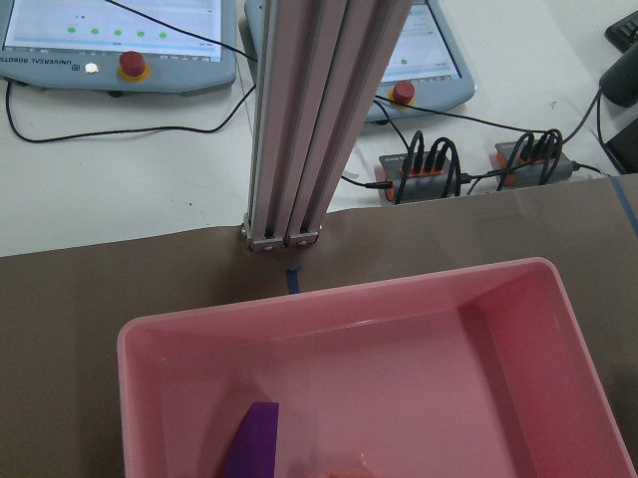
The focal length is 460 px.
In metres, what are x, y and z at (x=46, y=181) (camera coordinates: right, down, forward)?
(-0.320, -0.070, 0.542)

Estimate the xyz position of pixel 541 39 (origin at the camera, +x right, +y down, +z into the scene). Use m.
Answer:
(0.380, -0.347, 0.791)

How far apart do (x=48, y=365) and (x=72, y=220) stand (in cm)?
21.3

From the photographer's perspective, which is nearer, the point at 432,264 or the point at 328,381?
the point at 328,381

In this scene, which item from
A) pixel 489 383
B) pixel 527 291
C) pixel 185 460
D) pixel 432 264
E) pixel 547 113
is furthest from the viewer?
pixel 547 113

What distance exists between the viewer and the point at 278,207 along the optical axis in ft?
1.199

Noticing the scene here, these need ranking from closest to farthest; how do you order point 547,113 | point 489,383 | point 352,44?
point 352,44 → point 489,383 → point 547,113

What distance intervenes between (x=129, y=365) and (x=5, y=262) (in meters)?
0.188

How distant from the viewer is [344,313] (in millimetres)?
379

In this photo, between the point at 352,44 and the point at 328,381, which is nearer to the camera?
the point at 352,44

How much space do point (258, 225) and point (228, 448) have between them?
180 millimetres

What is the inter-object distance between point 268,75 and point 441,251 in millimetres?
288

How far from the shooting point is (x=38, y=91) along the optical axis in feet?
1.925

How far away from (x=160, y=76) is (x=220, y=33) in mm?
108

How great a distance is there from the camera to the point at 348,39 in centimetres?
23.2

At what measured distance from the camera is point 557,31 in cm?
80.8

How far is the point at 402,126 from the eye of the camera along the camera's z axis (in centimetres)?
65.5

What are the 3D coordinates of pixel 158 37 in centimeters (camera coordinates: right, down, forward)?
(-21.3, -27.0, 61.1)

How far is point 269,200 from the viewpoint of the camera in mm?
351

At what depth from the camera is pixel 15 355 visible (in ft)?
1.204

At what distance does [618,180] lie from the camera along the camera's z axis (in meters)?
0.546

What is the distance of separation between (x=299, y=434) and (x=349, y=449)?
0.043 metres

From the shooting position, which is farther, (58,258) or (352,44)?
(58,258)
